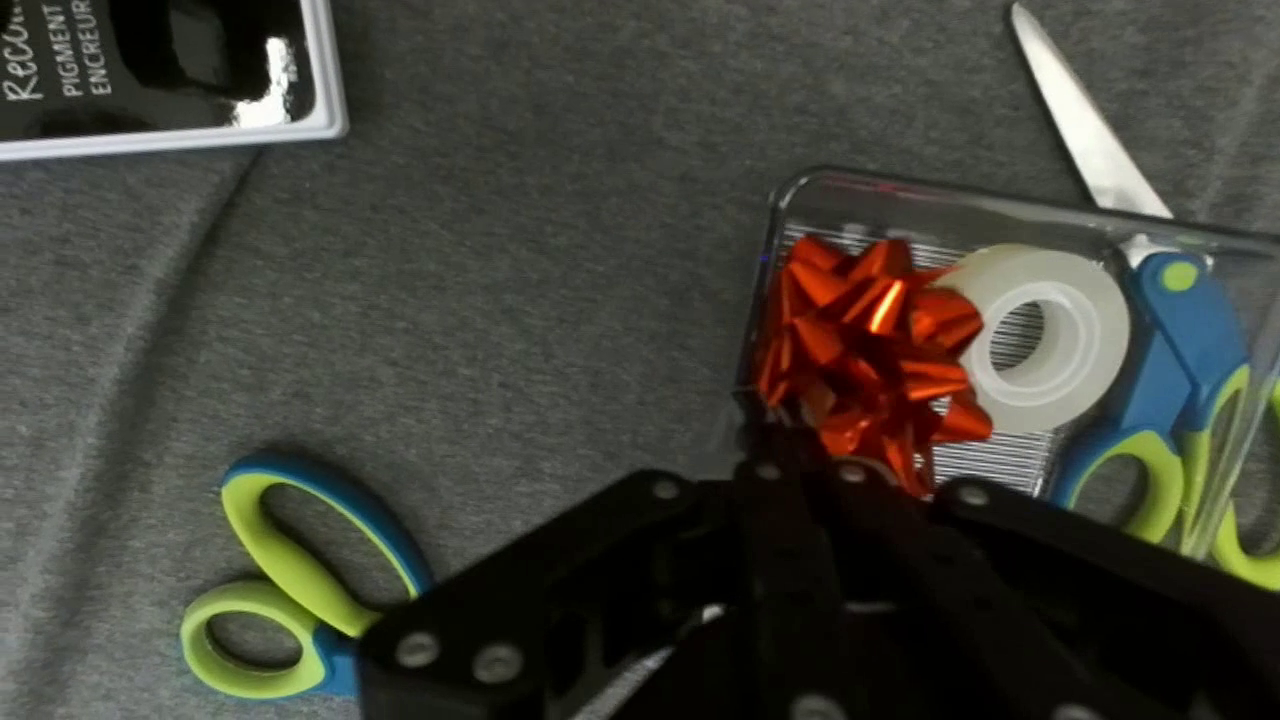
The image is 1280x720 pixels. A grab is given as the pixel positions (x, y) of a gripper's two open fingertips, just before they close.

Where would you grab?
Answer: [[203, 545], [470, 521]]

